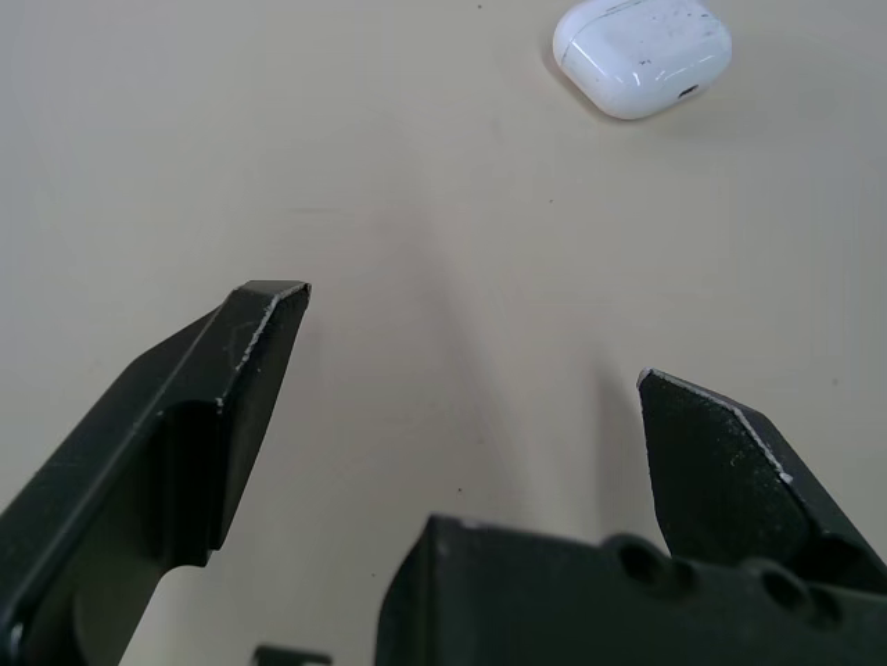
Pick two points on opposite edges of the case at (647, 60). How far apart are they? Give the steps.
Real size ~ 4.7 cm
Opposite edges: (555, 60), (729, 60)
Apparent size = 729 - 555 = 174 px
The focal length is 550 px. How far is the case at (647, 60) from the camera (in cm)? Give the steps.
Depth = focal length * real size / apparent size = 550 * 4.7 / 174 = 14.9 cm
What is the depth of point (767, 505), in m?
0.070
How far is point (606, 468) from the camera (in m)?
0.109
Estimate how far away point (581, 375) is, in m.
0.118
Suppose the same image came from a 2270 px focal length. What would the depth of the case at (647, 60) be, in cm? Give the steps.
Depth = focal length * real size / apparent size = 2270 * 4.7 / 174 = 61.3 cm
